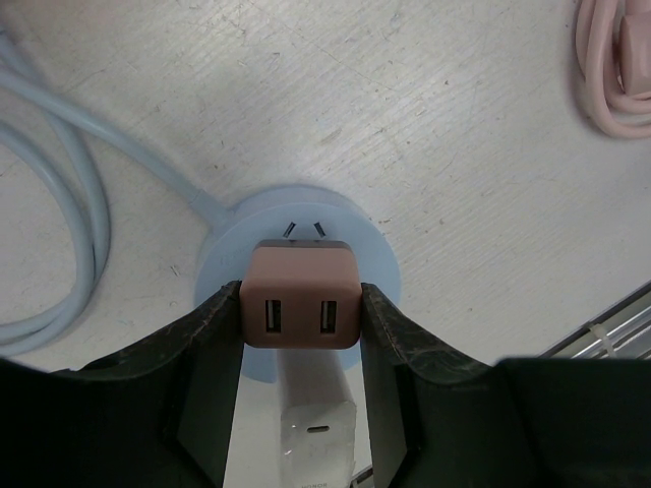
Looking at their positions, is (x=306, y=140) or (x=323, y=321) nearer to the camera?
(x=323, y=321)

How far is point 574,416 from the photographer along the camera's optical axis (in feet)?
0.100

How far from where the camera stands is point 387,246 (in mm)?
192

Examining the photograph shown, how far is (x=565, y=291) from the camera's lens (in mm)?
259

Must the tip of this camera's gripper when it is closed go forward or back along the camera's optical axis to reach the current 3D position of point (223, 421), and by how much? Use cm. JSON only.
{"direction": "back", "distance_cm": 3.9}

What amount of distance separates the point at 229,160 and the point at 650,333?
325mm

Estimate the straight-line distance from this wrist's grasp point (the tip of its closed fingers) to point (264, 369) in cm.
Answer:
7.0

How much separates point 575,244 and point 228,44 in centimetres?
22.8

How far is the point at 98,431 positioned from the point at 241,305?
0.250 feet

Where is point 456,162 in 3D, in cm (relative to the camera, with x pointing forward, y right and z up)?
(21.0, 7.3, 4.5)

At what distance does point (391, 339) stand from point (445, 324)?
0.573 ft

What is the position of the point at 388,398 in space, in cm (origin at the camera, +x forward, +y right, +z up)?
(8.2, 1.4, -3.1)

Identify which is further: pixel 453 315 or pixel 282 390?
pixel 453 315

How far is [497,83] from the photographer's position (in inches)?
7.76

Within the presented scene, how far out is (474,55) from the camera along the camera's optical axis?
19.0 cm

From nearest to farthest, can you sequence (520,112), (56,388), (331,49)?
(56,388)
(331,49)
(520,112)

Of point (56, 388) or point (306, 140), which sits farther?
point (306, 140)

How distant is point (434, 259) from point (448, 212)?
2.8 cm

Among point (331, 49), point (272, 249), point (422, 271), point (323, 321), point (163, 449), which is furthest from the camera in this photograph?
point (422, 271)

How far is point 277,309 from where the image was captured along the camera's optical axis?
13.0 cm

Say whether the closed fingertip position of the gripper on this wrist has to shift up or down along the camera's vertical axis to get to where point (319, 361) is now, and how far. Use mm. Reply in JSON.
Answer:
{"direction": "down", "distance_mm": 31}

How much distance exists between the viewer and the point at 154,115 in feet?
0.574

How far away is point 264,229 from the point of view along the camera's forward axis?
0.175m

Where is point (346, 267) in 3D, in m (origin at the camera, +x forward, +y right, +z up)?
(0.138, 0.010, -0.007)

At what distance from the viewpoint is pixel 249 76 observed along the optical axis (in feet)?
0.577

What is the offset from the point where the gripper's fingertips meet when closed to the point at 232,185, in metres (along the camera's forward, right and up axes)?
(0.044, -0.036, 0.047)

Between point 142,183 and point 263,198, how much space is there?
0.057 meters
